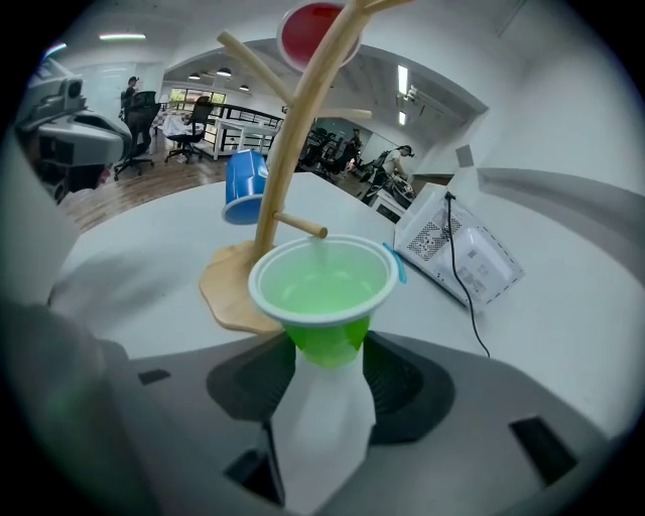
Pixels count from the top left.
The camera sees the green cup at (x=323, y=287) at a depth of 0.10 metres.
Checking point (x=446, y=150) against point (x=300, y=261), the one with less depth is point (x=300, y=261).
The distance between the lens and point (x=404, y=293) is 0.35 metres.
